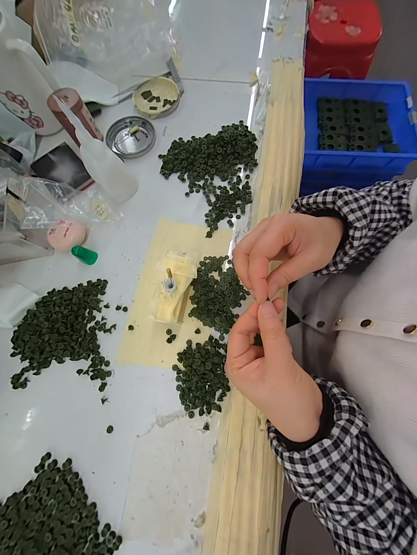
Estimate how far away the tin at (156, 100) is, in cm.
34.9
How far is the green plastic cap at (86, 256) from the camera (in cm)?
27.1
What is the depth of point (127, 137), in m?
0.328
